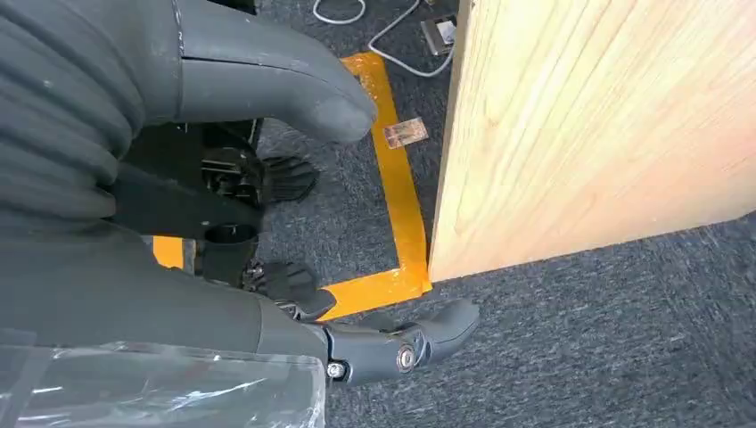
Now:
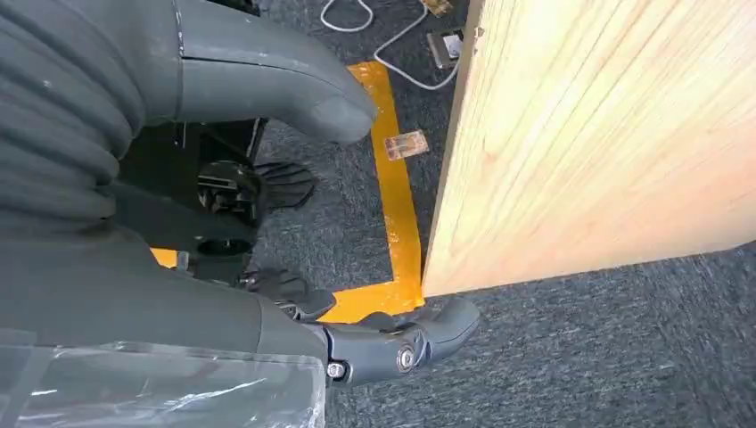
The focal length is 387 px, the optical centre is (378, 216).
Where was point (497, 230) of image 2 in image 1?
[501, 205]
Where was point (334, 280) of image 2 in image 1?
[341, 270]
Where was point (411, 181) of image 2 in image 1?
[412, 168]
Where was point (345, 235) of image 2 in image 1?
[349, 226]
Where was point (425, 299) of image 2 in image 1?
[432, 284]
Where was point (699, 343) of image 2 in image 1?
[708, 314]
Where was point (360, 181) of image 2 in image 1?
[361, 171]
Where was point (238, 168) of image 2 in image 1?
[241, 153]
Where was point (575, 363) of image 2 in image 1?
[585, 340]
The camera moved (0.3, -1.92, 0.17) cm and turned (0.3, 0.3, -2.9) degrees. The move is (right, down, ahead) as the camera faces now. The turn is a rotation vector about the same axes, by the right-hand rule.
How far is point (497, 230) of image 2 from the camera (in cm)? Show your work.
Match in image 1: (501, 205)
Lens distortion: small
Without the rotation = (501, 205) rotated by (-0.3, -0.3, 2.9) degrees = (499, 213)
Shift in y = 213 - 230 = -17 px
Pixels from centre = 213 - 216 = -3 px
Depth = (focal length · move down - pixels from centre · move ahead) / shift = (387 · (-1.92) - (-3) · 0.17) / (-17) = (-743.04 - (-0.51)) / (-17) = -742.53 / (-17) = 43.7 cm
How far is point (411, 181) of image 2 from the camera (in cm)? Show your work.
Match in image 1: (412, 168)
Lens distortion: small
Without the rotation = (412, 168) rotated by (-0.3, -0.3, 2.9) degrees = (412, 172)
Shift in y = 172 - 181 = -9 px, too small to triangulate
Depth ≈ 85.2 cm
